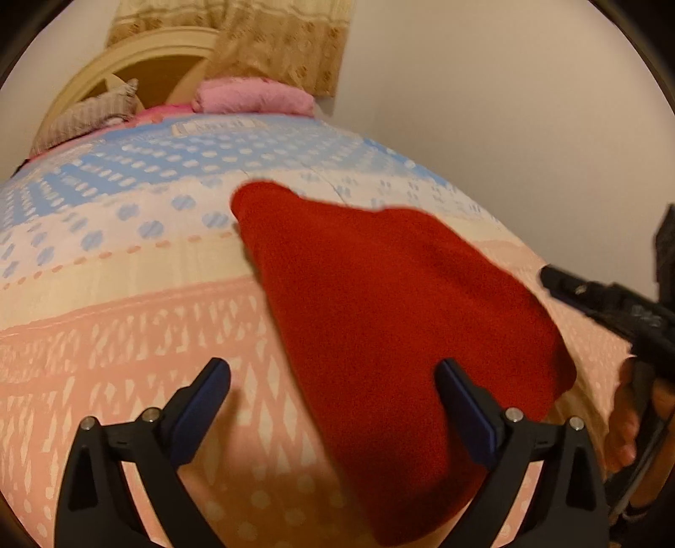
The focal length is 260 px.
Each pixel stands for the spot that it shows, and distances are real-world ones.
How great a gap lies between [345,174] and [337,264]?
1.061 ft

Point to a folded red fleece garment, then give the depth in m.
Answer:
(392, 312), 0.126 m

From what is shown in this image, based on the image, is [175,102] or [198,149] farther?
[175,102]

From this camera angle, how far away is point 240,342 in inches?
6.07

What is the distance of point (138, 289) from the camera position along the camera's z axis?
162mm

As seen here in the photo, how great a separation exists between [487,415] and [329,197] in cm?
31.5

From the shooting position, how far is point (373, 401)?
97 mm

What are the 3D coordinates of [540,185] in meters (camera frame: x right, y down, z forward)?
(0.923, -0.448, 0.782)

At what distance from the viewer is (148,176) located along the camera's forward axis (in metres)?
0.304

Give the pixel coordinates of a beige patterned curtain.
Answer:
[279,47]

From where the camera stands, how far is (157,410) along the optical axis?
65 millimetres

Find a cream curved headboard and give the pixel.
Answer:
(139, 53)

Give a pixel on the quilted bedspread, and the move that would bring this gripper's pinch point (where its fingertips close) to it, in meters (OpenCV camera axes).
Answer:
(127,321), offset (-0.144, -0.011, 0.010)

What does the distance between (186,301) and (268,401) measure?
9.6cm

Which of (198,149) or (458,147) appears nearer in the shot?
(198,149)

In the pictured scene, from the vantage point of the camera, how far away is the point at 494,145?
92.7cm

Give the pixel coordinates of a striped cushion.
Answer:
[85, 120]

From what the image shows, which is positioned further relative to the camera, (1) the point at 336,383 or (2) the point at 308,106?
(2) the point at 308,106

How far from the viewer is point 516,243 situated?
1.375ft

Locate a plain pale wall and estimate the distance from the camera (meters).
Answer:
(506, 106), 0.769 meters

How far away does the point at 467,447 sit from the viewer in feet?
0.228

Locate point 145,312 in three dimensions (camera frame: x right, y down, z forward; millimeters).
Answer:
(-132, 18, 150)

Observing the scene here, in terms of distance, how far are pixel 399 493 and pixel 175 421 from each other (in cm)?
8.5
